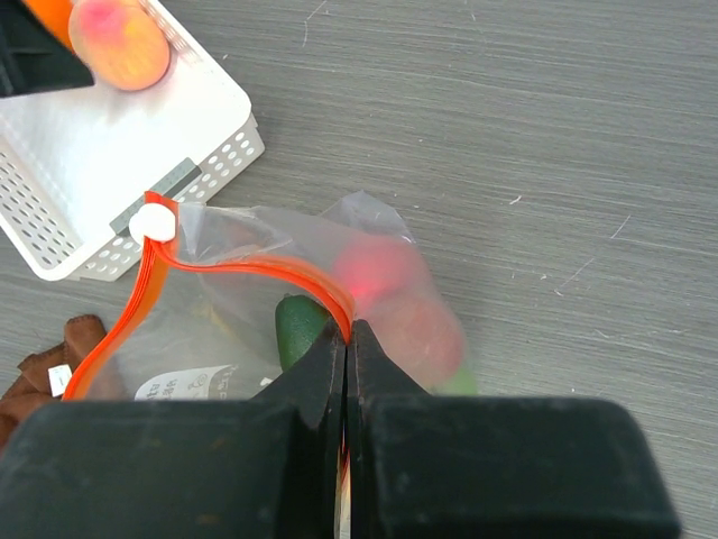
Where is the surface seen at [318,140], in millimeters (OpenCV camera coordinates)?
(-33, -127, 418)

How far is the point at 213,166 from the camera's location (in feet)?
1.164

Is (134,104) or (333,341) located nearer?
(333,341)

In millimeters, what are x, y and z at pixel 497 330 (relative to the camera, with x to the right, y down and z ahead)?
(124, 48, 377)

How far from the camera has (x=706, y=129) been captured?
39.2 cm

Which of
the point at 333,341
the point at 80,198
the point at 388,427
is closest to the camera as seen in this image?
the point at 388,427

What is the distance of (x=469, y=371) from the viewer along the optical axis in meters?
0.371

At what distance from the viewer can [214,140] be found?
13.18 inches

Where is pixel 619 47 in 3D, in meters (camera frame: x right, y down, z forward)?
(0.252, -0.214, 0.411)

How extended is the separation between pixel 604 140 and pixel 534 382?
227mm

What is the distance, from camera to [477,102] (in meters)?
0.413

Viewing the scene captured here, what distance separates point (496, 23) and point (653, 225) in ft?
0.787

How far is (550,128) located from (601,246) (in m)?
0.117

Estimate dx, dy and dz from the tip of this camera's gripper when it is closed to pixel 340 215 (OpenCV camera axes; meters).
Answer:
(-0.009, -0.072, 0.252)

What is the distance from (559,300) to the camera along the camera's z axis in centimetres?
37.7

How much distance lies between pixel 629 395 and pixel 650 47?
32.0 cm

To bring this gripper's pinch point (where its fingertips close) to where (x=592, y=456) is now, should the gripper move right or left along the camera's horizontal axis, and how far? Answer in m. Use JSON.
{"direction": "right", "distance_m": 0.020}

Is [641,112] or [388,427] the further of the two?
[641,112]

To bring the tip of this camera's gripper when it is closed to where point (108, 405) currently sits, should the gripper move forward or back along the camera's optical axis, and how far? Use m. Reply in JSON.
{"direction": "back", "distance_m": 0.114}

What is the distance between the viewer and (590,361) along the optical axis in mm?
367

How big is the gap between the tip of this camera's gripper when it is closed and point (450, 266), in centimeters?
25.7

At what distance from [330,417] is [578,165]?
0.403 m

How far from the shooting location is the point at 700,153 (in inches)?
15.30

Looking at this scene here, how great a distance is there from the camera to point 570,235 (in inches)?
15.18

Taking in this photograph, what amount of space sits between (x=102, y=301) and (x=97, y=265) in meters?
0.059

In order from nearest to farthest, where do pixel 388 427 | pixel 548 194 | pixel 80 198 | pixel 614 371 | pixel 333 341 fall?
1. pixel 388 427
2. pixel 333 341
3. pixel 614 371
4. pixel 548 194
5. pixel 80 198

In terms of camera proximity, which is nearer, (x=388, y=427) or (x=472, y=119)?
(x=388, y=427)
